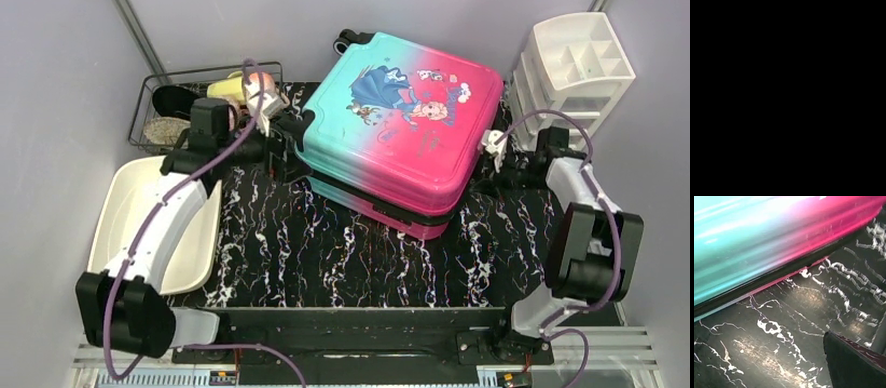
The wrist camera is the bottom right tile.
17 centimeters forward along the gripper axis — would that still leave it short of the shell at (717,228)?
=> no
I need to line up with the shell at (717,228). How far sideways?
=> left 2.9 centimeters
